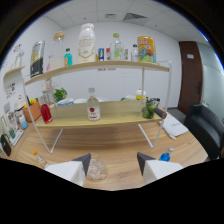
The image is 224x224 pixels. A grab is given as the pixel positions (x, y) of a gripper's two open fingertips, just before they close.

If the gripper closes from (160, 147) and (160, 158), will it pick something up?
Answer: No

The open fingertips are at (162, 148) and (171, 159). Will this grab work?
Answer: No

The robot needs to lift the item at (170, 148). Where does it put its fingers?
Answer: [[165, 148], [165, 159]]

